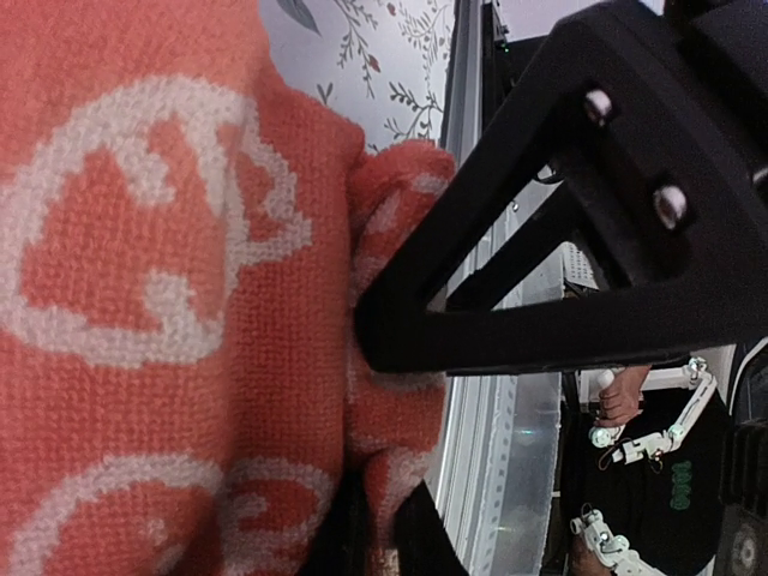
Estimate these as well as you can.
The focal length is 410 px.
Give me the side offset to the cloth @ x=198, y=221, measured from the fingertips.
left 2.4 centimeters
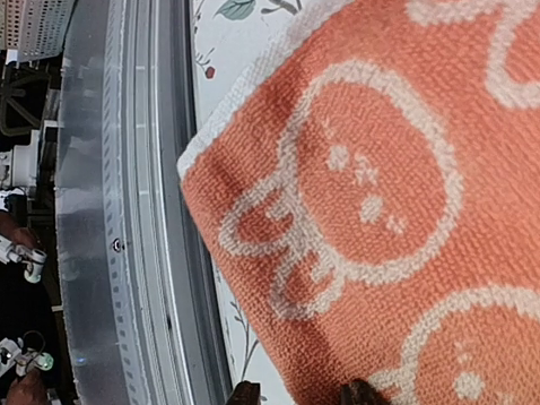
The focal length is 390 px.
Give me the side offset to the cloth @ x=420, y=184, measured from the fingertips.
right 2.3 centimeters
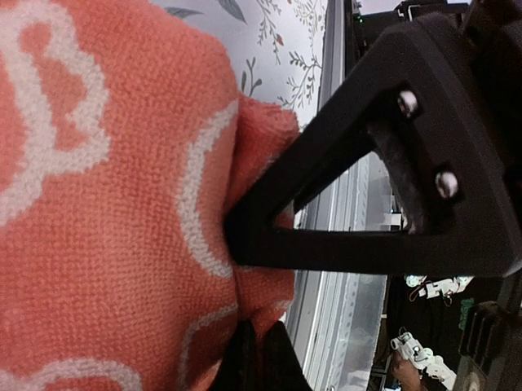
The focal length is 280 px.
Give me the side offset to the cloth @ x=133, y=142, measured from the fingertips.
left 2.5 centimeters
